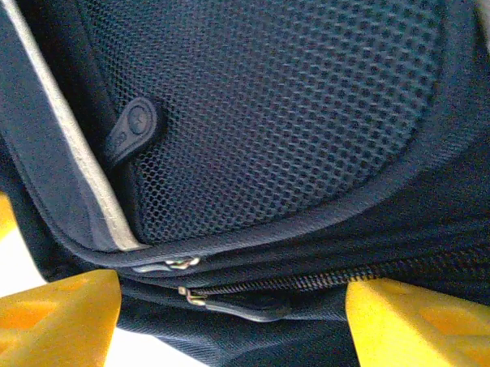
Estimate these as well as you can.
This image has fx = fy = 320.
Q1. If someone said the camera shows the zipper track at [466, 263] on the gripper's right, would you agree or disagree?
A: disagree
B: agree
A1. B

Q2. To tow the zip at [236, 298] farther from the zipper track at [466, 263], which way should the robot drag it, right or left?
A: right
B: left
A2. B

